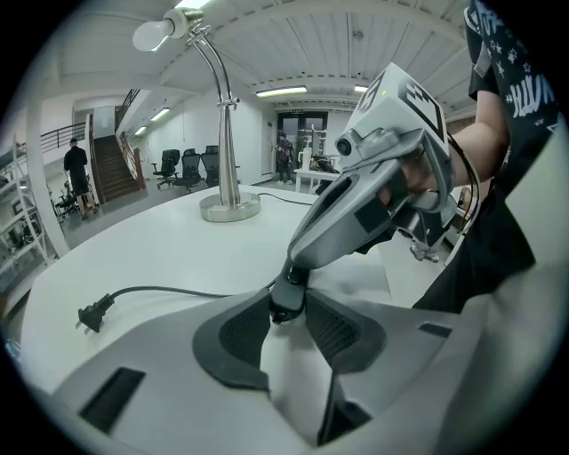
distance from the surface at [303, 145] to the surface at [220, 198]? -> About 4869 millimeters.
Which one is farther, camera-wise: the surface at [199, 173] or the surface at [303, 145]? -> The surface at [303, 145].
Estimate the distance that separates the surface at [199, 173] and the surface at [288, 346]. -> About 3712 millimeters.
What's the camera's distance to the surface at [326, 263]? -> About 95 millimeters.
Checking: how far is the surface at [397, 181] from my camera right now? -> About 73 millimeters.
Which object, the surface at [252, 125] or the surface at [220, 198], has more distance to the camera? -> The surface at [252, 125].
What's the range from the camera to the surface at [288, 346]? -> About 88 millimeters.
